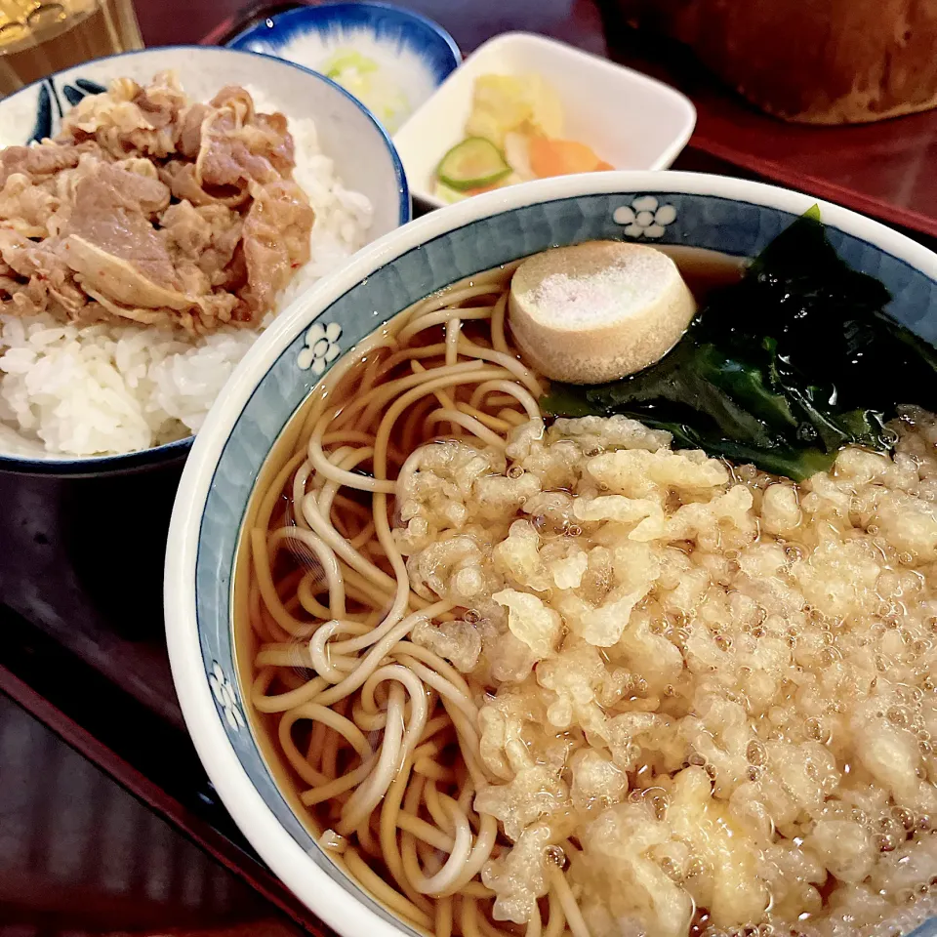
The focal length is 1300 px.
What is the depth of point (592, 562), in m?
0.32
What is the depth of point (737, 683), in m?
0.30
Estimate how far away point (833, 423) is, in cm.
33.8
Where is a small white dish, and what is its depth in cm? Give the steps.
Position in the image: (584, 97)
Endpoints: (402, 126), (692, 105)
Size in pixels = sqrt((692 - 402)**2 + (126 - 105)**2) = 291 px
Real size ~ 10.5 cm
Distance = focal length * real size / size in pixels = 1300 * 10.5 / 291 = 46.9 cm
